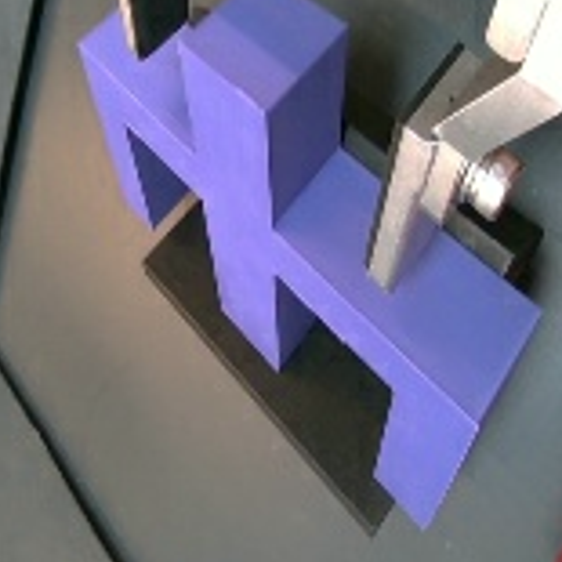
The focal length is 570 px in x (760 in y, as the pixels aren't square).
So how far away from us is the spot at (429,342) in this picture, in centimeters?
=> ~14.1 centimeters
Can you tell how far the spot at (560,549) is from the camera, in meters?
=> ~0.199 meters
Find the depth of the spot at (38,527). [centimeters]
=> ~32.7 centimeters
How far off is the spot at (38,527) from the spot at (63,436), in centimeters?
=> ~4.1 centimeters
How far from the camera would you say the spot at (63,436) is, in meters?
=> ~0.344 meters
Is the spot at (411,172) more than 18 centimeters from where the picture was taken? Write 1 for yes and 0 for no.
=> 0
